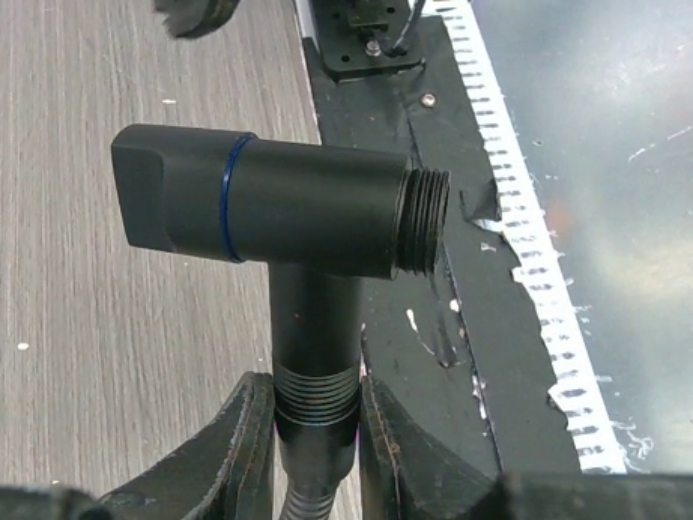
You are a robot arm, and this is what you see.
Need the closer of the hose seen at column 304, row 516 and the threaded connector seen at column 424, row 185 to the camera.
A. the hose B. the threaded connector
B. the threaded connector
What is the longest measurement of the threaded connector seen at column 424, row 185?
A. 0.02 m B. 0.03 m
A. 0.02 m
